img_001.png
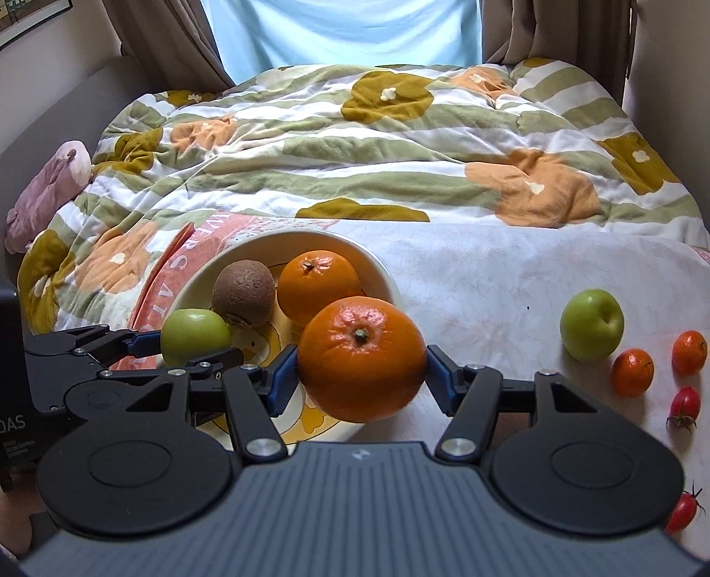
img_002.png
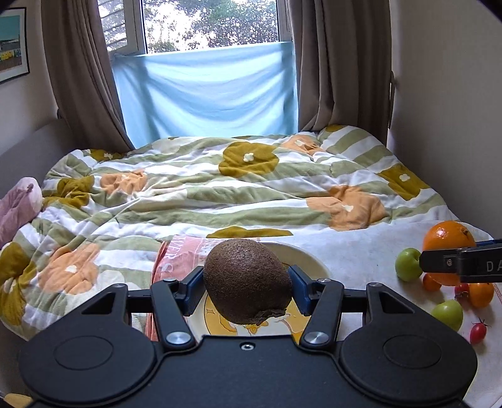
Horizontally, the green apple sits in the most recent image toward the right.
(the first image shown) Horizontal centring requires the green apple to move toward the left.
